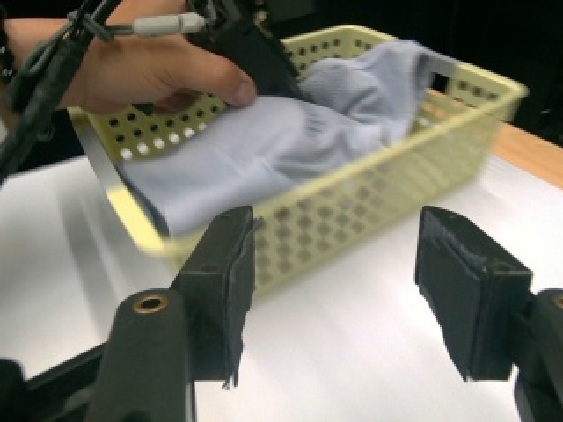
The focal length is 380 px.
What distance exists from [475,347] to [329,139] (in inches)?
7.08

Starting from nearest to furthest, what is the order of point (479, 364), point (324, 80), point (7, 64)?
point (479, 364), point (7, 64), point (324, 80)

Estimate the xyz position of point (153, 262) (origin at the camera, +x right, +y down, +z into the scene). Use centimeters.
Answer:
(-9.2, 3.8, 28.3)

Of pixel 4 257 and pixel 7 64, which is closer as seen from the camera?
pixel 7 64

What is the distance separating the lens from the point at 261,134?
0.762 ft

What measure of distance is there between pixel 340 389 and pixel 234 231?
0.511 ft

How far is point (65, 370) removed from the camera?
6.3 centimetres

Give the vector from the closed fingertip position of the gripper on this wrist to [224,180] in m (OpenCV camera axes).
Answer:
(-0.047, -0.024, 0.107)

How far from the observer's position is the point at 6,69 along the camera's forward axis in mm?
211

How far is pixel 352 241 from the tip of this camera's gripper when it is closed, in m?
0.168

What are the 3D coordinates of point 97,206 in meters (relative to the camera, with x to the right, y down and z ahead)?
(-0.157, -0.004, 0.336)

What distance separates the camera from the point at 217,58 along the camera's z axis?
9.10 inches

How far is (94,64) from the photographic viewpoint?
223 mm

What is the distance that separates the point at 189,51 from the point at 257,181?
0.288 ft

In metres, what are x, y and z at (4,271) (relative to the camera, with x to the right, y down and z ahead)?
(-0.199, 0.044, 0.286)

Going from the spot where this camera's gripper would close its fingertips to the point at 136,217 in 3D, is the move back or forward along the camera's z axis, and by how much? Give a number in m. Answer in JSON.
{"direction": "forward", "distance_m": 0.083}

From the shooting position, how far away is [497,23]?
1330mm

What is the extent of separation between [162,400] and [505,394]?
0.213m

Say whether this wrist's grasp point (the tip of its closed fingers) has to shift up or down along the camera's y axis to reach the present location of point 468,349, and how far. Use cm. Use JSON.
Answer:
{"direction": "down", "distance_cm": 2.1}

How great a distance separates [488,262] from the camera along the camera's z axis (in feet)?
0.227

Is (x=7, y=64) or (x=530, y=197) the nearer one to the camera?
(x=7, y=64)

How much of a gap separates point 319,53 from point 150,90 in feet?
0.770

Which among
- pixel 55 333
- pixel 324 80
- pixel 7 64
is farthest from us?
pixel 324 80

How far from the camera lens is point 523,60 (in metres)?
1.328

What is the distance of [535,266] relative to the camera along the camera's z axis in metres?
0.256

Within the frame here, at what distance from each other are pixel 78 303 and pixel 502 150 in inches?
16.40
